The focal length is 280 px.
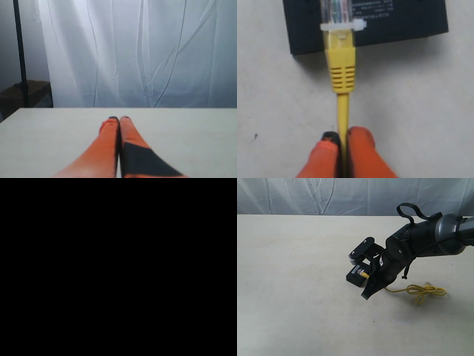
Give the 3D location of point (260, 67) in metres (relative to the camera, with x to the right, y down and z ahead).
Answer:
(-0.052, -0.012, 0.151)

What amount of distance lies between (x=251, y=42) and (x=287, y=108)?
0.041m

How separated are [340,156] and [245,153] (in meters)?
0.075

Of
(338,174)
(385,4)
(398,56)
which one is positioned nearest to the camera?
(338,174)

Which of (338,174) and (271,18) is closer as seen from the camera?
(338,174)

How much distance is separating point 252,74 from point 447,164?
12.6cm

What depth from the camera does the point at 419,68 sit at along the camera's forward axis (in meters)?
0.168

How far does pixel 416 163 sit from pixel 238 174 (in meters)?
0.101

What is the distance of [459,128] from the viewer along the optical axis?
17.5cm

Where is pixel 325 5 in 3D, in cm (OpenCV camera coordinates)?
(-1.1, -3.1, 10.4)

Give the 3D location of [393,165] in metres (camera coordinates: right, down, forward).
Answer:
(0.022, 0.045, 0.169)

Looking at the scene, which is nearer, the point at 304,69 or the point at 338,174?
the point at 338,174

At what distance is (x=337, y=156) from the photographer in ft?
0.312

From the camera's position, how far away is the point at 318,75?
0.516 ft

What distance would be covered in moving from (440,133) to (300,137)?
8.3cm

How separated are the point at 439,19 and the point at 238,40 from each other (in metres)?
0.105

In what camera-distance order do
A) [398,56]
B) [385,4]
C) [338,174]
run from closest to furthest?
[338,174], [385,4], [398,56]

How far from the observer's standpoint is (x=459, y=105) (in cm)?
17.5

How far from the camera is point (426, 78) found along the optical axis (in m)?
0.170

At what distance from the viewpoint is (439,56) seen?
17.0cm

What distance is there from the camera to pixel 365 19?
0.135 meters

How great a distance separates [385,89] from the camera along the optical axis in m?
0.165

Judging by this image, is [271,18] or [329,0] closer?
[329,0]
